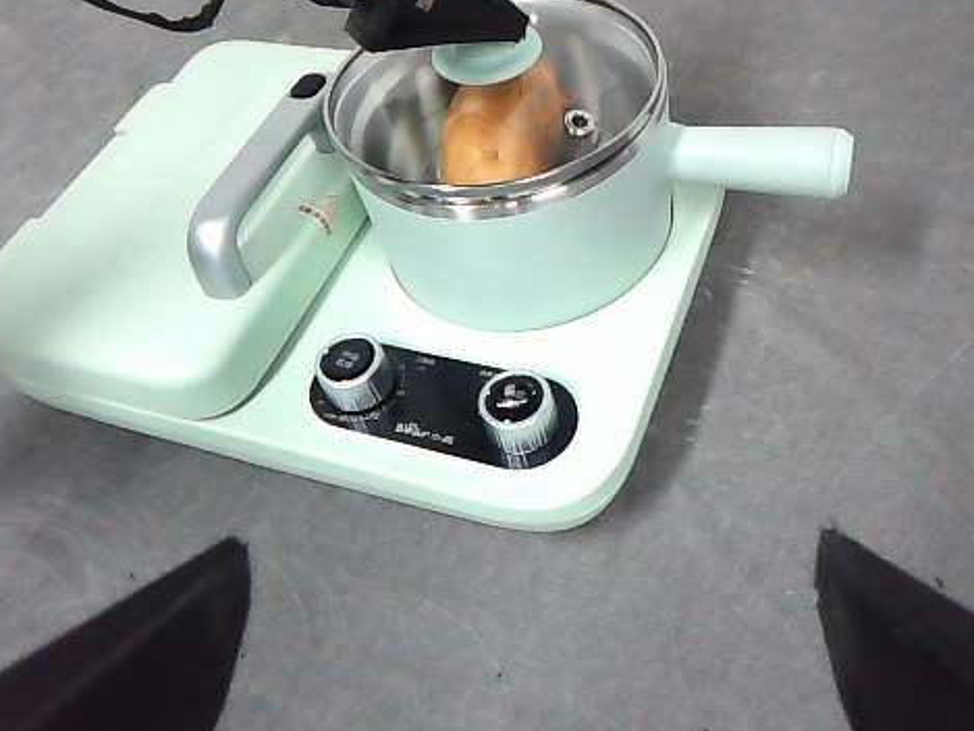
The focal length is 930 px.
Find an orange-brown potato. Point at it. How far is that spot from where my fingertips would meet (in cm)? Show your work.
Where the fingertips would meet: pixel (539, 566), depth ≈ 12.3 cm
Orange-brown potato: pixel (499, 129), depth ≈ 42.6 cm
Ahead = object depth - fingertip depth = 42.6 - 12.3 = 30.3 cm
Right of the fingertips ≈ -1.6 cm
Down from the fingertips ≈ -12.6 cm
Total distance = √(ahead² + right² + down²) = √(30.3² + (-1.6)² + (-12.6)²) = 32.9 cm
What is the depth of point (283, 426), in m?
0.442
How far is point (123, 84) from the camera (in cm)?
75.2
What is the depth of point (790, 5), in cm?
67.2
